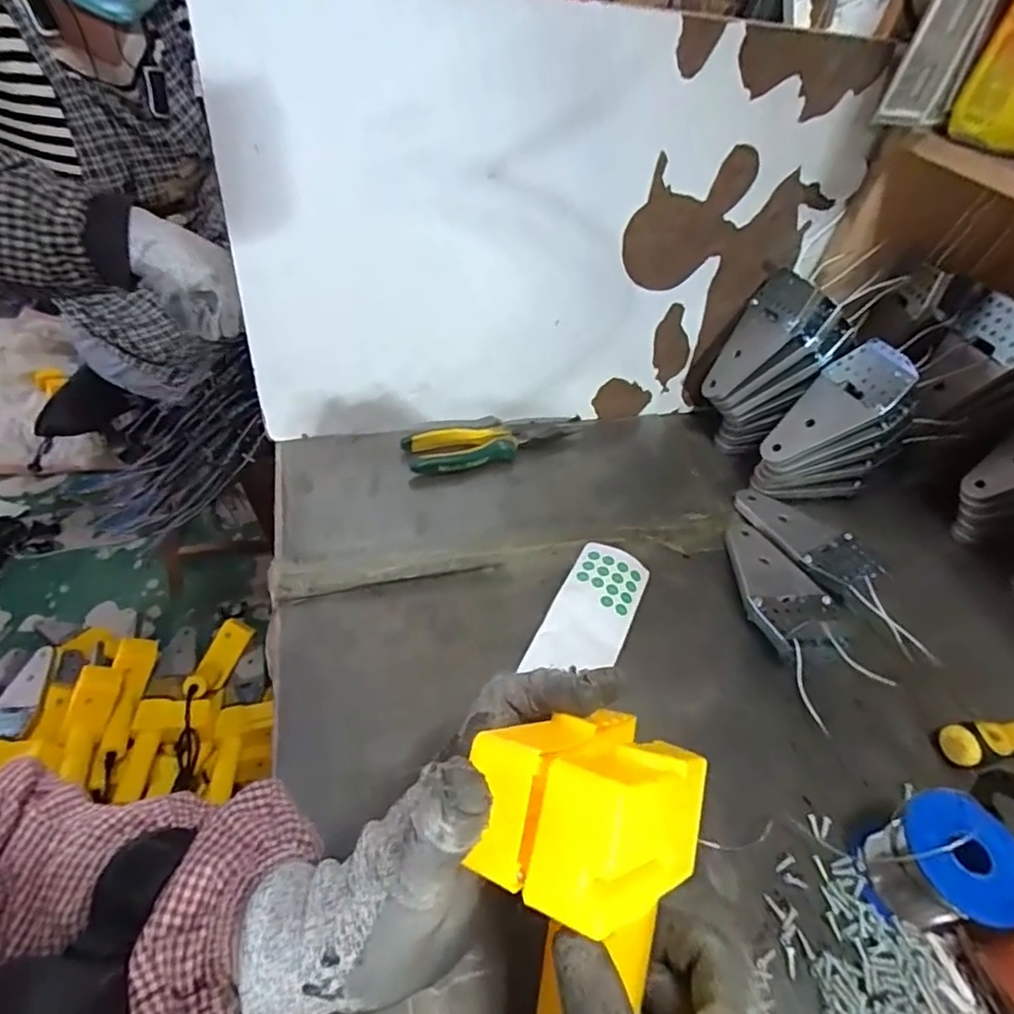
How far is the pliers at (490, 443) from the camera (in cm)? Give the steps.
Opposite edges: (401, 440), (579, 424)
Physical size across the view ≈ 18.0 cm
Size in the image = sqrt((579 - 401)^2 + (440 - 424)^2) = 179 px
Focal length ≈ 590 px
Depth = focal length * physical size / size in the image = 590 * 18.0 / 179 = 59.3 cm
